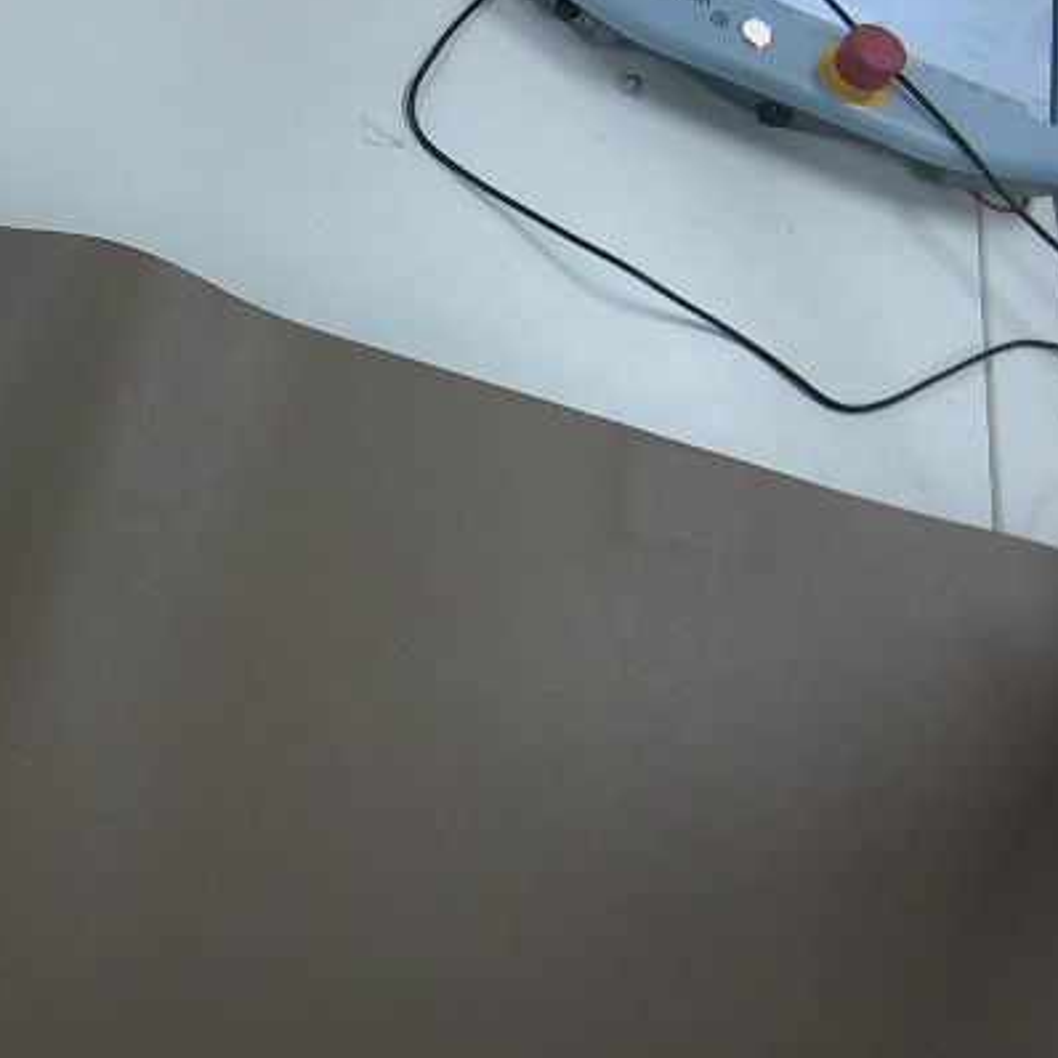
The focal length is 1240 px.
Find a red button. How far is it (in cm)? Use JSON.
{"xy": [867, 59], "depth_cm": 54.5}
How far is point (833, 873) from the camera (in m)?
0.318
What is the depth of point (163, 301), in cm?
33.9
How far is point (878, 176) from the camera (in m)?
0.587
